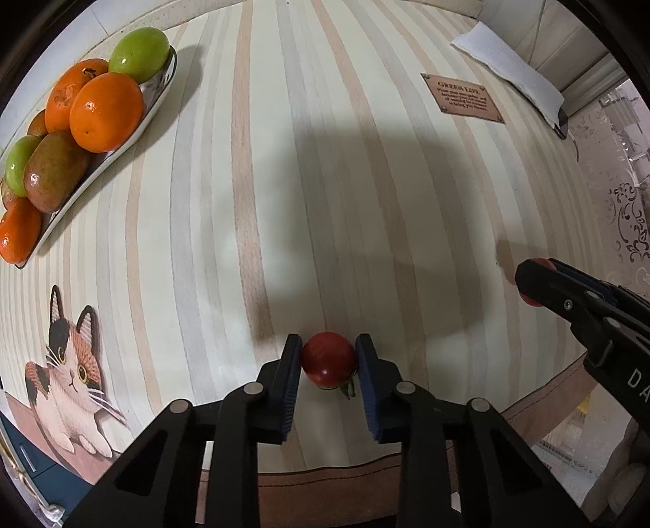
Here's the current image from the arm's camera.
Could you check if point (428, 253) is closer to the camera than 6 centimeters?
Nope
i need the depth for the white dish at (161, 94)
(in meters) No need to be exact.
0.11 meters
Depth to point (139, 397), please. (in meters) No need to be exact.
0.12 meters
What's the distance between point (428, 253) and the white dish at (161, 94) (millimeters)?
209 millimeters
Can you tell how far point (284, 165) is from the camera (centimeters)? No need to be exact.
14 centimeters
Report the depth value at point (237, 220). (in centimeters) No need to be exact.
13 centimeters
